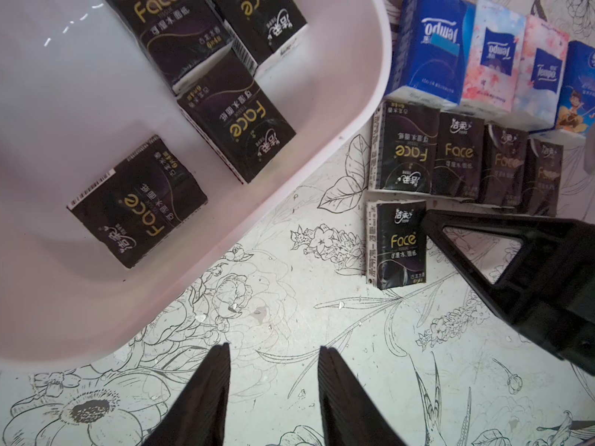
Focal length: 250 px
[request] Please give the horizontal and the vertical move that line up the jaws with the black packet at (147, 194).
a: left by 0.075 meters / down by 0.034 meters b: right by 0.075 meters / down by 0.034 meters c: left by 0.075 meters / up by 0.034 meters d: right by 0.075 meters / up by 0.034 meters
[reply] c
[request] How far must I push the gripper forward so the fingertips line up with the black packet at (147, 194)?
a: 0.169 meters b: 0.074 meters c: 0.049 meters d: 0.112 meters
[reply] b
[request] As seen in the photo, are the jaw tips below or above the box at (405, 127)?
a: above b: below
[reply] b
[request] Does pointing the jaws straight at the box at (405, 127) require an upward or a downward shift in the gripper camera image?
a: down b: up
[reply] b
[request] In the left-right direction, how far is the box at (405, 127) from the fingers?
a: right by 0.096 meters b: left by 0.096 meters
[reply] a
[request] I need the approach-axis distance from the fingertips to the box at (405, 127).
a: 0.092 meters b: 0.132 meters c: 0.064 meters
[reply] b
